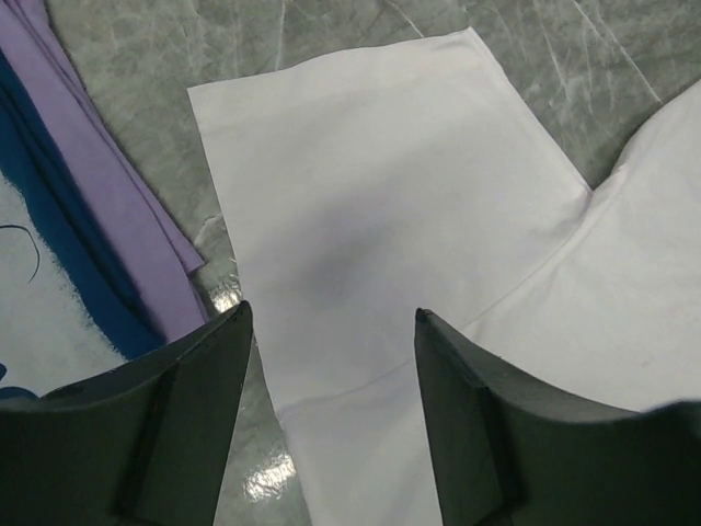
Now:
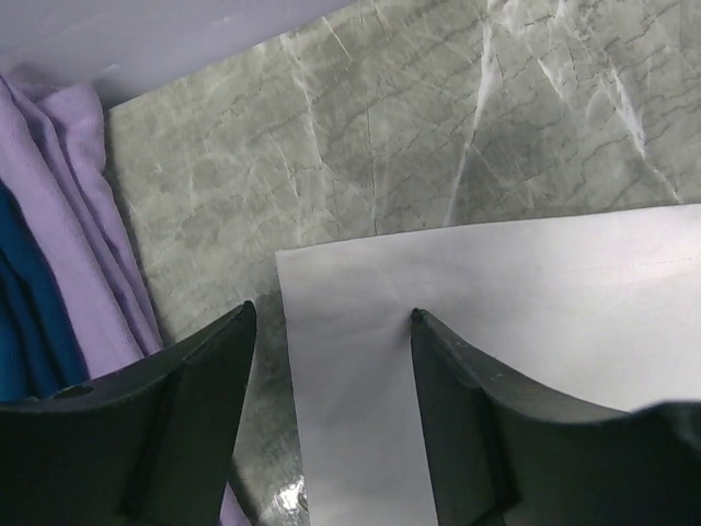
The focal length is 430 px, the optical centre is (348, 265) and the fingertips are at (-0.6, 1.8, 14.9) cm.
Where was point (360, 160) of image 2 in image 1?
[222, 11]
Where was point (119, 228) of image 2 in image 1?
[67, 63]
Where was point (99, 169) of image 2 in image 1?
[46, 23]
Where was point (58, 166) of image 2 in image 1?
[19, 15]
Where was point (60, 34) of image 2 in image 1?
out of view
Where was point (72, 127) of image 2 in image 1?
out of view
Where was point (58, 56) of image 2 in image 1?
out of view
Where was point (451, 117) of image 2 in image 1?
out of view
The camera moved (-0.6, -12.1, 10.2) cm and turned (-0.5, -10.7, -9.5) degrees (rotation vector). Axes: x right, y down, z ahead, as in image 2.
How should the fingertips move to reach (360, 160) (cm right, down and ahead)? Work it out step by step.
Match in image 1: (222, 11)
Lens distortion: small
Corrected for the turn = (222, 11) rotated by (0.5, 10.7, 9.5) degrees = (347, 2)
Disparity in y = 2 - 160 = -158 px
Pixels from centre = 2 - 265 = -263 px
Depth = (focal length × move down - pixels from centre × move ahead) / disparity = (430 × (-12.1) - (-263) × 10.2) / (-158) = (-5203 - (-2682.6)) / (-158) = -2520.4 / (-158) = 16.0 cm
Right of the camera = (x - centre x) × depth / focal length = (360 - 348) × 16.0 / 430 = 0.4 cm
Down from the camera = (y - centre y) × depth / focal length = (160 - 265) × 16.0 / 430 = -3.9 cm
Offset = (right, down, depth) - fingertips = (0.4, -3.9, 16.0) - (-0.6, 1.8, 14.9) = (1.0, -5.7, 1.1) cm
Is that point where the fingertips would close? no
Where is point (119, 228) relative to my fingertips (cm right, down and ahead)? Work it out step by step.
Match in image 1: (67, 63)
Lens distortion: small
Corrected for the turn = (67, 63) rotated by (0.5, 10.7, 9.5) degrees = (202, 43)
Disparity in y = 43 - 228 = -185 px
Pixels from centre = 43 - 265 = -222 px
Depth = (focal length × move down - pixels from centre × move ahead) / disparity = (430 × (-12.1) - (-222) × 10.2) / (-185) = (-5203 - (-2264.4)) / (-185) = -2938.6 / (-185) = 15.9 cm
Right of the camera = (x - centre x) × depth / focal length = (119 - 348) × 15.9 / 430 = -8.5 cm
Down from the camera = (y - centre y) × depth / focal length = (228 - 265) × 15.9 / 430 = -1.4 cm
Offset = (right, down, depth) - fingertips = (-8.5, -1.4, 15.9) - (-0.6, 1.8, 14.9) = (-7.9, -3.2, 1.0) cm
Is that point where the fingertips would close? no
